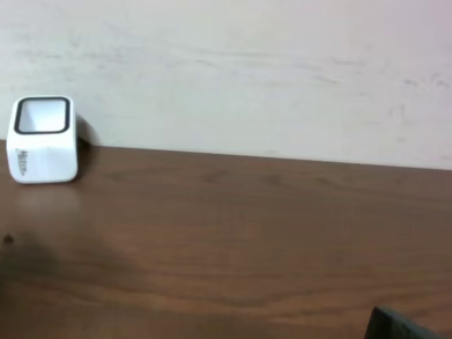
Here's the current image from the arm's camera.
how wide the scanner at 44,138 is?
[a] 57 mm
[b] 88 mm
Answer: [b]
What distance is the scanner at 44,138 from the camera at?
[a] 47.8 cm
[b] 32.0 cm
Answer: [a]
